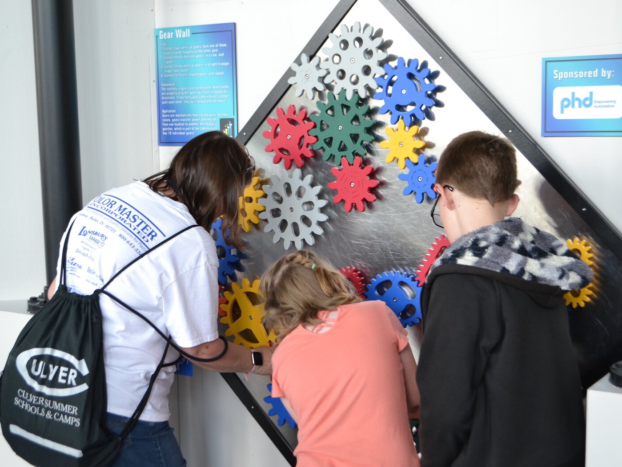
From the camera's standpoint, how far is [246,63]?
6.25 feet

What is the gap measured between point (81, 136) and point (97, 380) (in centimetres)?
106

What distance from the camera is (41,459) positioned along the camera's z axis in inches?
49.2

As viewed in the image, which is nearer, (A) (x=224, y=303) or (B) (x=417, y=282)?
(B) (x=417, y=282)

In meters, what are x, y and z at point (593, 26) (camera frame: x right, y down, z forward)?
(0.68, -0.50, 1.44)

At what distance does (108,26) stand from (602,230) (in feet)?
5.44

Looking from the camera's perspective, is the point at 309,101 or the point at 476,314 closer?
the point at 476,314

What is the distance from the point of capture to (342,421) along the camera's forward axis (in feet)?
4.03

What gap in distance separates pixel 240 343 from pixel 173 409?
443 mm

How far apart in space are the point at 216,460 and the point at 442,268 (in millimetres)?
1415

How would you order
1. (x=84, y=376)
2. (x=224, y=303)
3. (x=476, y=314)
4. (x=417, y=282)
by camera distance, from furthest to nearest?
(x=224, y=303) → (x=417, y=282) → (x=84, y=376) → (x=476, y=314)

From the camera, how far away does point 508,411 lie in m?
1.01

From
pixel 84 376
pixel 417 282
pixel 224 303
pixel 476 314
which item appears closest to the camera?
pixel 476 314

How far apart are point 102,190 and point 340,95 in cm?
92

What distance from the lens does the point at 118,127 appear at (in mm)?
2063

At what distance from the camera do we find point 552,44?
148 centimetres

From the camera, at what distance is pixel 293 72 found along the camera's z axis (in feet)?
5.86

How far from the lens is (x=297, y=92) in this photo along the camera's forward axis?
5.84 feet

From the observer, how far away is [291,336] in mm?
1335

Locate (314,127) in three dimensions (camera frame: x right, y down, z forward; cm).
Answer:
(1, -31, 175)

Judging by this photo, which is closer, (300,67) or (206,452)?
(300,67)

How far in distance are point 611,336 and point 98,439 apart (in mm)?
1187

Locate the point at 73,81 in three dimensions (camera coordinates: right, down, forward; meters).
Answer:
(-0.72, -0.46, 1.83)
